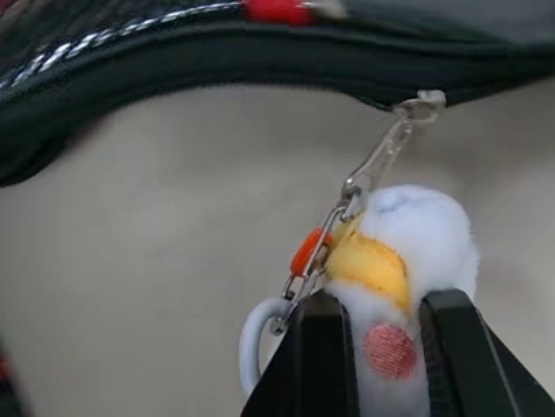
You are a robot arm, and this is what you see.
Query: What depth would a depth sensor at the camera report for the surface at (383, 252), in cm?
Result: 8.6
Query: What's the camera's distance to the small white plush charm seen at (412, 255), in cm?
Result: 8.6
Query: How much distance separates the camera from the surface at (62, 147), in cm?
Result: 17.3
